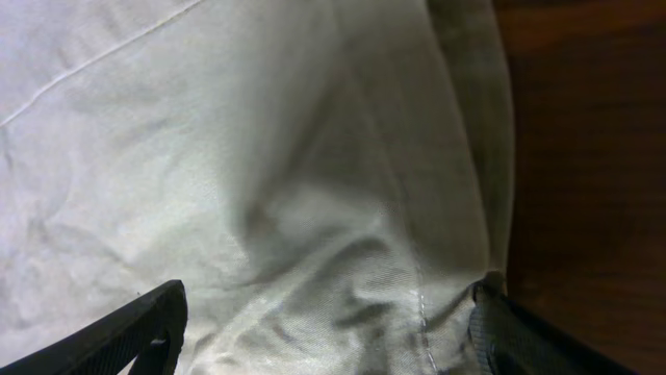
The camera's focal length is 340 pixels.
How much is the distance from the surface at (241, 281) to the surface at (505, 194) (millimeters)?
92 millimeters

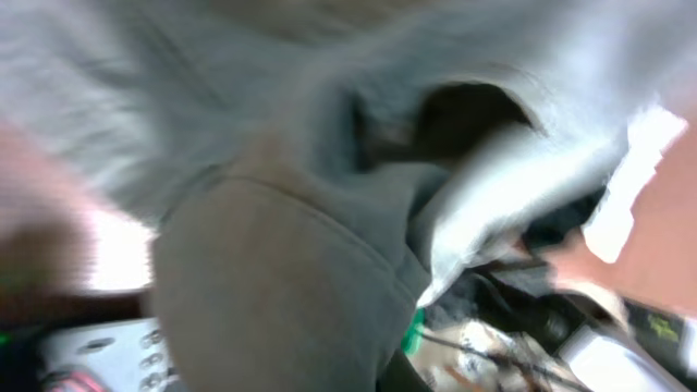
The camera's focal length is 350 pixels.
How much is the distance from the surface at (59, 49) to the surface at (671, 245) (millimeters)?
1067 millimeters

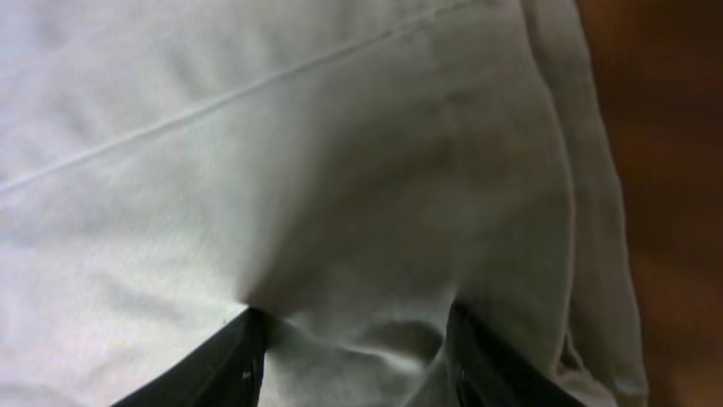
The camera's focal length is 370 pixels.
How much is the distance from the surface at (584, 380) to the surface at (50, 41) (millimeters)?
172 millimeters

